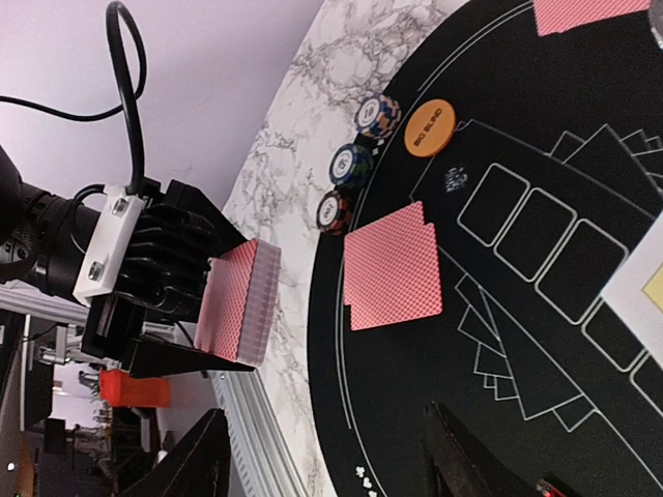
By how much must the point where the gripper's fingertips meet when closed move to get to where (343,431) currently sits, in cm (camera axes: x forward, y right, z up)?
(16.4, 1.5, -9.5)

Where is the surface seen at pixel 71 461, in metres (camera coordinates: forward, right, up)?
(2.165, -2.174, -1.864)

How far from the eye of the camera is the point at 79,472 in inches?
83.48

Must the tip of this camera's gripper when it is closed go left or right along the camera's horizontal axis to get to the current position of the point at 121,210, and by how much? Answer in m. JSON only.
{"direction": "left", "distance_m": 0.074}

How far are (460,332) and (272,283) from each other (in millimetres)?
114

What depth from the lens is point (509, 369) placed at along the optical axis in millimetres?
166

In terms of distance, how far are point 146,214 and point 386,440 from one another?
209 mm

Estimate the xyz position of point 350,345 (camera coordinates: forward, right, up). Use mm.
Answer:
(277, 22, -79)

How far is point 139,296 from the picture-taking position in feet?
0.35

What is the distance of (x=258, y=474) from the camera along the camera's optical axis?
347mm

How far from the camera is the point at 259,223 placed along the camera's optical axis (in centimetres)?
49.5

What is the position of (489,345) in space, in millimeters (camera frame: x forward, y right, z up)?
(181, 94, -56)

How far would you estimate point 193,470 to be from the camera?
65 mm

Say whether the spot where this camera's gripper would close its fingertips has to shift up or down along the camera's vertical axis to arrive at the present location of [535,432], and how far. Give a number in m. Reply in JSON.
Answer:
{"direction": "down", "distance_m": 0.043}

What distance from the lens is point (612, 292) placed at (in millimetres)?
129

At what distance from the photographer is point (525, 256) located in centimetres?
17.5

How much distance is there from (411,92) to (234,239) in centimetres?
19.8

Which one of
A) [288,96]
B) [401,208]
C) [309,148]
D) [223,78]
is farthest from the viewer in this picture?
[223,78]

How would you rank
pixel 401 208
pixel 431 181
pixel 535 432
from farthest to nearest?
1. pixel 401 208
2. pixel 431 181
3. pixel 535 432

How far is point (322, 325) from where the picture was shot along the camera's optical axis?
31.4 cm

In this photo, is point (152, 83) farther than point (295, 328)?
Yes

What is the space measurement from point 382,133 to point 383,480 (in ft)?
0.90

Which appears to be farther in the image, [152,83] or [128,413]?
[128,413]

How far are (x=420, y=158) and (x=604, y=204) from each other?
145mm

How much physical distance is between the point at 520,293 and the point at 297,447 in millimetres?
249

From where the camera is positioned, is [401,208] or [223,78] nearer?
[401,208]

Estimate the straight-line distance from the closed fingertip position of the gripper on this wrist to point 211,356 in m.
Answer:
0.11
